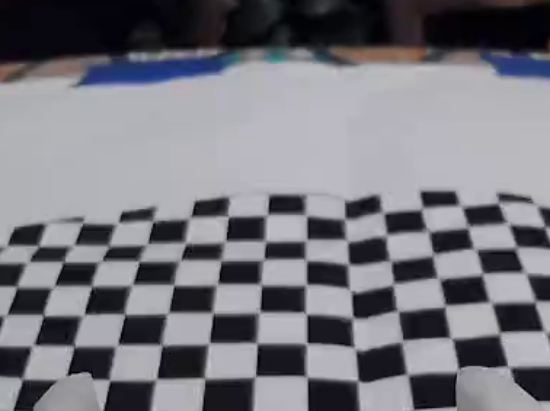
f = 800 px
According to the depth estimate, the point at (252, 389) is 298 millimetres from the camera.
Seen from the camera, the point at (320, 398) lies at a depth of 293 millimetres.
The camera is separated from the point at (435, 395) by 290 millimetres.
